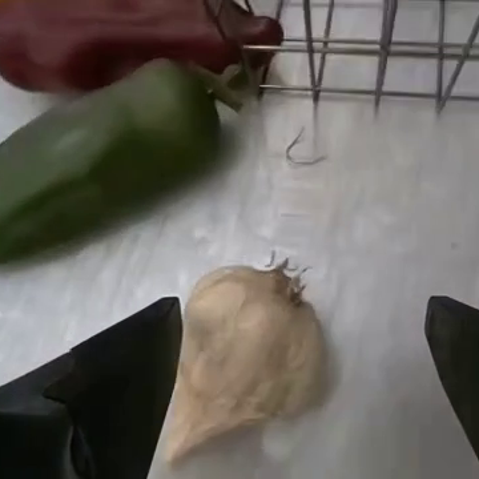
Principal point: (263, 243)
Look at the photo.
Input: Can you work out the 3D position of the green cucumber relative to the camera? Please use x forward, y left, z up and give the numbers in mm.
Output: [151, 65, 27]
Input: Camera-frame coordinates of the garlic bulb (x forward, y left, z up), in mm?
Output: [109, 4, -29]
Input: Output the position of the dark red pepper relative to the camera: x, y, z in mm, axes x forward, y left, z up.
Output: [175, 64, 84]
